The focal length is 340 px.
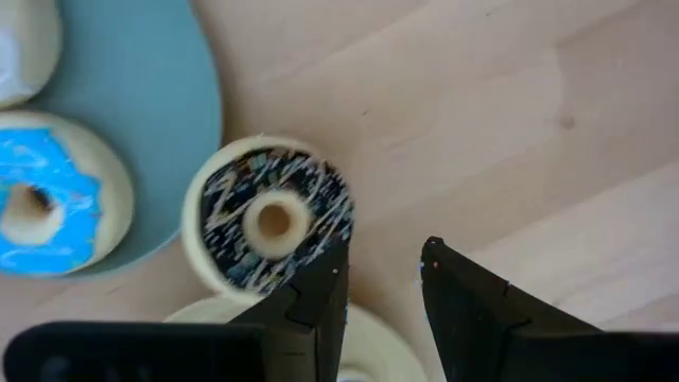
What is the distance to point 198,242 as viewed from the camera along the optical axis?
0.14 metres

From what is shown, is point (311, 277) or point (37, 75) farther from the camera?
point (37, 75)

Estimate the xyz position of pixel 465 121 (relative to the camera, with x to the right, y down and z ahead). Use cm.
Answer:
(6.9, -4.1, 19.2)

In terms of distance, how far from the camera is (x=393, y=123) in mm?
190

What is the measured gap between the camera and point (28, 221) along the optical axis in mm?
166

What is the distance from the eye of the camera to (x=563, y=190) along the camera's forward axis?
208 mm

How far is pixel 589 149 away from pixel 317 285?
0.20m

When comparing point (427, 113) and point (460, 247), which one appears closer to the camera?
point (427, 113)

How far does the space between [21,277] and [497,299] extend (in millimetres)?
266

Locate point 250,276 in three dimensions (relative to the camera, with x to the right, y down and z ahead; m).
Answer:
(-0.041, 0.037, 0.154)

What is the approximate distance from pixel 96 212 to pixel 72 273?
62 millimetres

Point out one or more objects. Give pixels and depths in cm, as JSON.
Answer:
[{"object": "blue plate", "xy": [159, 96], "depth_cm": 17.5}, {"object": "blue donut", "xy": [44, 202], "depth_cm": 17.0}]

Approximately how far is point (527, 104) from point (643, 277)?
0.15m

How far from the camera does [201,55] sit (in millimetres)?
165

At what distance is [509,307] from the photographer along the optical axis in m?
0.06

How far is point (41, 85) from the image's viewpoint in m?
0.16

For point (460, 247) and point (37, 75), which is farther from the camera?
point (460, 247)

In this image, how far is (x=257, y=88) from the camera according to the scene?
181 millimetres
